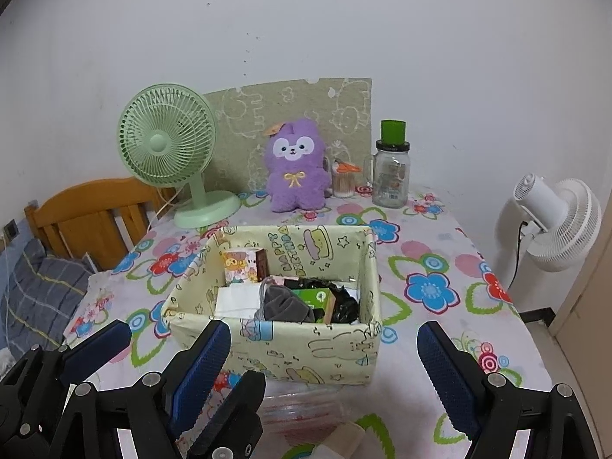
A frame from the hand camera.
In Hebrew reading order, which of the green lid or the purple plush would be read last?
the purple plush
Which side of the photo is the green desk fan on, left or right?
left
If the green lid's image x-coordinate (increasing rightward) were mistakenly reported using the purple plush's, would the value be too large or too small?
too small
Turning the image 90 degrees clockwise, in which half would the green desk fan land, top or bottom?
top
